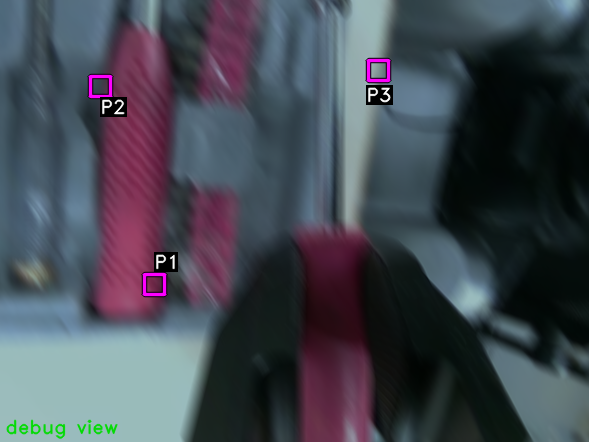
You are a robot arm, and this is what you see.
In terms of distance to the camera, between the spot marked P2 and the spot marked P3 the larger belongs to the spot marked P3.
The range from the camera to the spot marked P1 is 13 centimeters.
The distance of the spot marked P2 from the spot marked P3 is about 13 centimeters.
